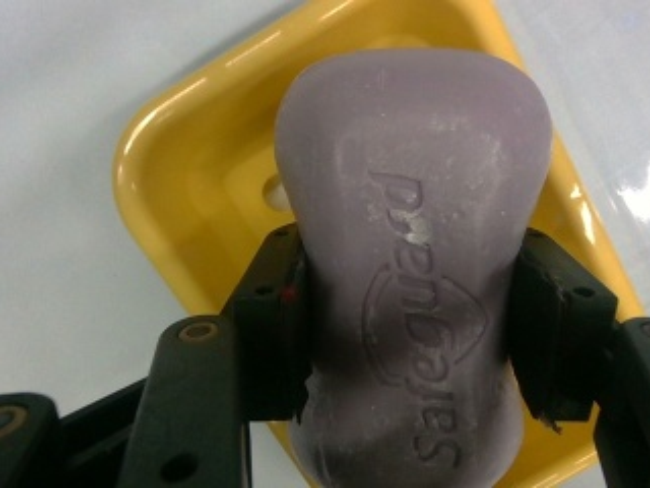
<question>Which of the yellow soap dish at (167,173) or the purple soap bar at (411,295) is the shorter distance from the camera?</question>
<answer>The purple soap bar, by the look of it.</answer>
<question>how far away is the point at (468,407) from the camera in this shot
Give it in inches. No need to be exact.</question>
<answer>3 in, roughly.</answer>
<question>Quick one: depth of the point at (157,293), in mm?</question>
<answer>I'd say 140 mm.</answer>
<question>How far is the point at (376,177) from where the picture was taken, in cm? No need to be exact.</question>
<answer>About 6 cm from the camera.</answer>
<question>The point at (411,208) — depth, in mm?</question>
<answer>Maybe 63 mm.</answer>
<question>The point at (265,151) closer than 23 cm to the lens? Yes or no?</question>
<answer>Yes</answer>
